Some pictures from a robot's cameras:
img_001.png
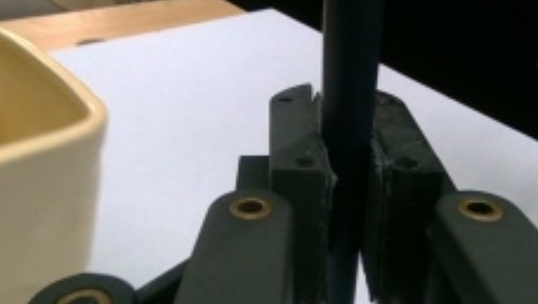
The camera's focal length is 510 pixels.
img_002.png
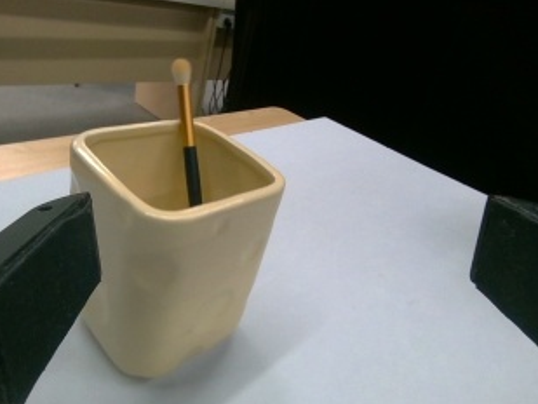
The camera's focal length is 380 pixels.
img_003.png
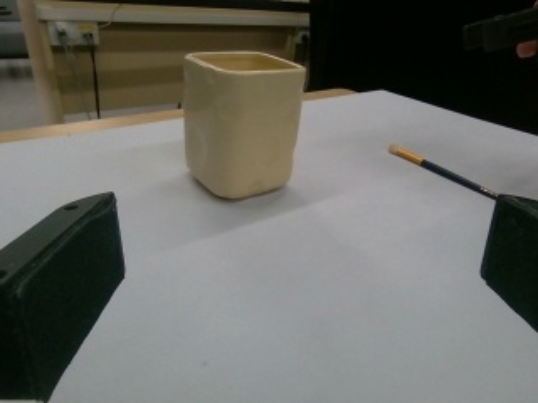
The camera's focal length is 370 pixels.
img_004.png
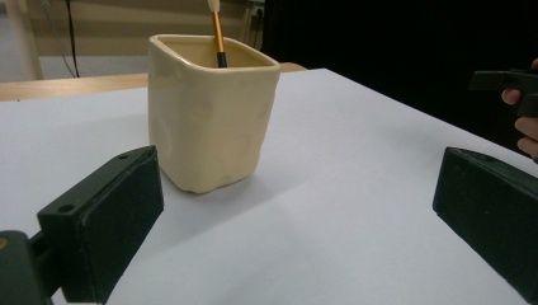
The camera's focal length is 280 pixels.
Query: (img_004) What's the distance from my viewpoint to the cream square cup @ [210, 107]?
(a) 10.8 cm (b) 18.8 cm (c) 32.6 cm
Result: b
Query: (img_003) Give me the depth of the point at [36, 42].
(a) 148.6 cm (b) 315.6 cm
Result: a
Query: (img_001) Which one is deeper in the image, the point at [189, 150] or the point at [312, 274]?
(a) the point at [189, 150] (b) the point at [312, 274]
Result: a
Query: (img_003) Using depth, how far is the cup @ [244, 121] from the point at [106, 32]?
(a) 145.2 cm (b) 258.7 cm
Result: a
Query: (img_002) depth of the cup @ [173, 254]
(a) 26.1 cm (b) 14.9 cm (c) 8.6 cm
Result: b
